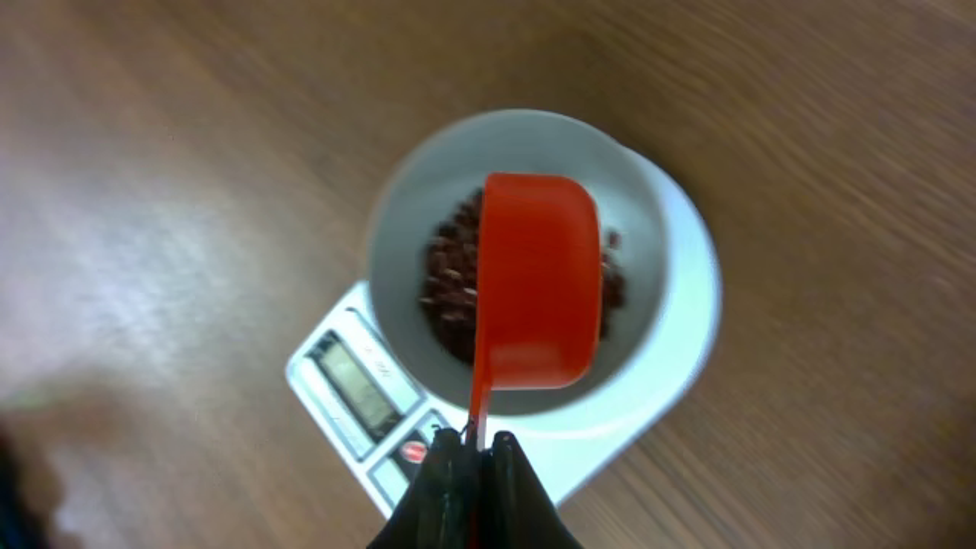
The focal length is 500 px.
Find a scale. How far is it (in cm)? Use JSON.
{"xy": [377, 414], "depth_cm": 26.7}
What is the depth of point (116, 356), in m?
0.342
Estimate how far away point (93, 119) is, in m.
0.380
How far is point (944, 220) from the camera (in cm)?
22.9
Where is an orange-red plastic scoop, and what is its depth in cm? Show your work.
Location: (540, 276)
Edges: (477, 310), (598, 317)
Size in the image = √((598 − 477)² + (317 − 310)²) = 121 px
Physical size ≈ 2.3 cm
Distance = focal length × physical size / size in the image = 500 × 2.3 / 121 = 9.5 cm
